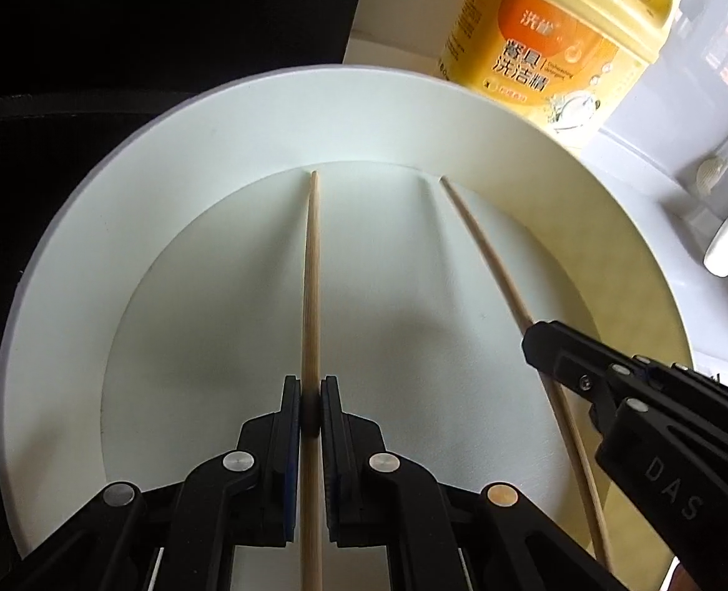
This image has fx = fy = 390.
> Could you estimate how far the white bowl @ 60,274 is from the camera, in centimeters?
9.0
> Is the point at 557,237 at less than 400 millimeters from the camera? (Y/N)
Y.
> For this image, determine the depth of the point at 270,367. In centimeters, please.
14.4
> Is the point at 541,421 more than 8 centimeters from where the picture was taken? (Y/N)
Y.
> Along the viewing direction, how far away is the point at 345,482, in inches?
2.9
